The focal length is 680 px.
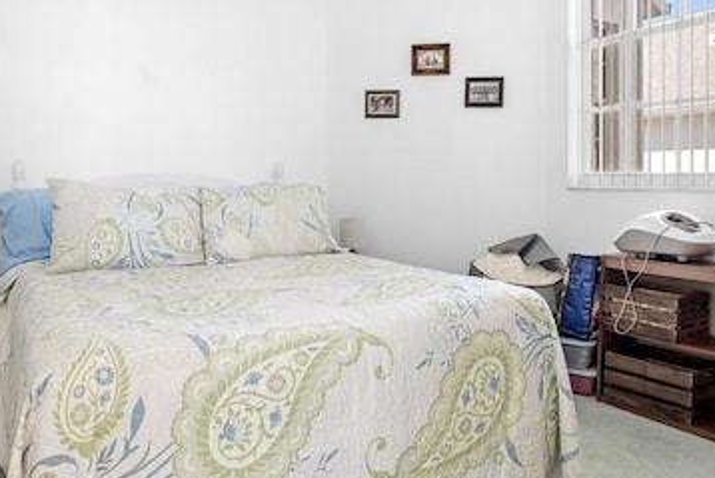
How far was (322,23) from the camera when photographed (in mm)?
4190

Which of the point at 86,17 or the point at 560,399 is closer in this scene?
the point at 560,399

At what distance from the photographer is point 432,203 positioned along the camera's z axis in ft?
13.4

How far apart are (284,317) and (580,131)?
245 centimetres

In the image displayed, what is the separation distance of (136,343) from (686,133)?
2665 mm

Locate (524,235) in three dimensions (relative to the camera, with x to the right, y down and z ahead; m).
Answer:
(0.95, -0.03, 3.86)

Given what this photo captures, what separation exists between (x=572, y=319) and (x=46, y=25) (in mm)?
2959

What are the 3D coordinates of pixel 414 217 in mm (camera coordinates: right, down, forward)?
(350, -141, 4150)

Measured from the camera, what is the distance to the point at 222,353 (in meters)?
1.62

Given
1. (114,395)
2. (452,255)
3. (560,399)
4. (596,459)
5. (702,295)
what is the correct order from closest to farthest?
(114,395) < (560,399) < (596,459) < (702,295) < (452,255)

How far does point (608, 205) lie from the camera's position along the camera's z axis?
136 inches

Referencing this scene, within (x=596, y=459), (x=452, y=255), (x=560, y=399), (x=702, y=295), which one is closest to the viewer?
(x=560, y=399)

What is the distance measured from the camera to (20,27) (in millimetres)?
3259

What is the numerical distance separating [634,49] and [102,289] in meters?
2.72

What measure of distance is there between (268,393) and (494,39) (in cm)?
286

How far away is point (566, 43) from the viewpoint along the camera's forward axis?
3617mm

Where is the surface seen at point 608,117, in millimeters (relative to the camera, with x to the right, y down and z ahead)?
(1330, -649, 3523)

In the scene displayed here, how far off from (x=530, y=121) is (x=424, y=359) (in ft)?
7.67

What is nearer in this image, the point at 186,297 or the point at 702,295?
the point at 186,297

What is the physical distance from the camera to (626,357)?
3063 millimetres

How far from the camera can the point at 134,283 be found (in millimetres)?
2440

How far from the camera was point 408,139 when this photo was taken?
4096mm

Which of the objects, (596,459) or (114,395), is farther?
(596,459)
